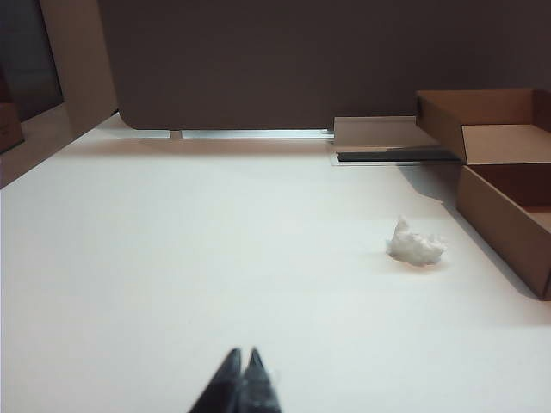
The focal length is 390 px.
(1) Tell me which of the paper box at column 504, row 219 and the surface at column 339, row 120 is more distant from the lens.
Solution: surface at column 339, row 120
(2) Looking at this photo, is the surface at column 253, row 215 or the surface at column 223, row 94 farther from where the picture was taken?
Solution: surface at column 223, row 94
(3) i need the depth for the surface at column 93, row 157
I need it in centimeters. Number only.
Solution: 70.1
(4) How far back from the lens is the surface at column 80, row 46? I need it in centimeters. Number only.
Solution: 154.9
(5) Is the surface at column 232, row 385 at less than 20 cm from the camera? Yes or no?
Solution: yes
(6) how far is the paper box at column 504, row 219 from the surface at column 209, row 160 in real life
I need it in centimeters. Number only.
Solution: 46.1
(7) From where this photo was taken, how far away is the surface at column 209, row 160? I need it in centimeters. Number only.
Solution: 68.3
